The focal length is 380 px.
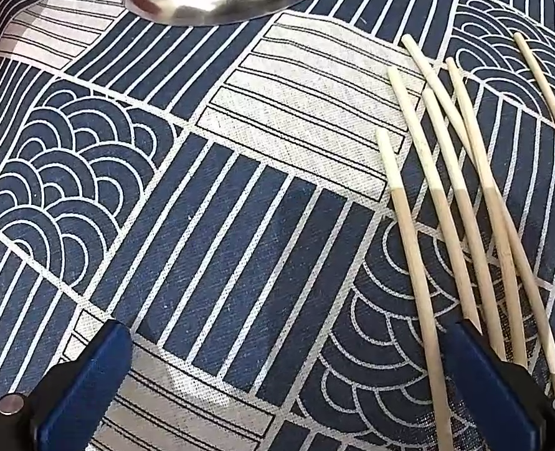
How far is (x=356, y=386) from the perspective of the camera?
110mm

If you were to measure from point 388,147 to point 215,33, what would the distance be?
0.092m

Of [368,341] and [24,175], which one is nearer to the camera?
[368,341]

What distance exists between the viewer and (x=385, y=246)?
12.4 cm

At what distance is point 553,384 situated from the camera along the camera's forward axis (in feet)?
0.339

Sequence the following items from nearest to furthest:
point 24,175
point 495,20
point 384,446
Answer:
point 384,446, point 24,175, point 495,20

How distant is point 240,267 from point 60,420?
0.239ft

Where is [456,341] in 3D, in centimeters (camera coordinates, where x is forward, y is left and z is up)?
(10.1, -5.3, -3.4)

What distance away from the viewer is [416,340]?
114 millimetres

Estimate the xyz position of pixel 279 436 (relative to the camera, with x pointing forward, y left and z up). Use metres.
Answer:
(0.106, -0.001, -0.065)

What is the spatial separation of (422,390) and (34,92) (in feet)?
0.667

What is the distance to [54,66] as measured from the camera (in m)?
0.153

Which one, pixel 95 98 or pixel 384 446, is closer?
pixel 384 446

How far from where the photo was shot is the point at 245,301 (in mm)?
120

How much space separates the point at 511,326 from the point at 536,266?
27 millimetres

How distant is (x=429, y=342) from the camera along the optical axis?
0.112 meters

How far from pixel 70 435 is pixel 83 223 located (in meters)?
0.081

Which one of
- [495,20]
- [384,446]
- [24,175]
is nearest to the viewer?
[384,446]

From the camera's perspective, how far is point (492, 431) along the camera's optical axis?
7.4 cm

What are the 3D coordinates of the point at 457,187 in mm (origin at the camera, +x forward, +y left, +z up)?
(126, -64, 13)

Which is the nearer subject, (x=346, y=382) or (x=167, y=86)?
(x=346, y=382)

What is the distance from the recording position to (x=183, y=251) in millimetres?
125
